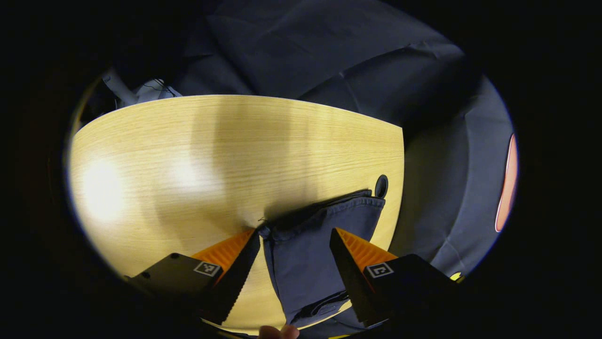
Comparing how far the surface at column 331, row 101 and the surface at column 290, row 138 are from the camera, the farther is the surface at column 331, row 101.
Comparing how far the surface at column 214, row 199 and the surface at column 306, row 79 are from the camera, the farther is the surface at column 306, row 79.
Comparing how far the surface at column 284, row 82 and the surface at column 199, row 220 are from the camera, the farther is the surface at column 284, row 82.
From the look of it, the surface at column 243, row 256 is 4in from the camera.
In the real scene, the surface at column 243, row 256 and the surface at column 284, row 82 are separated by 26in, point to point.
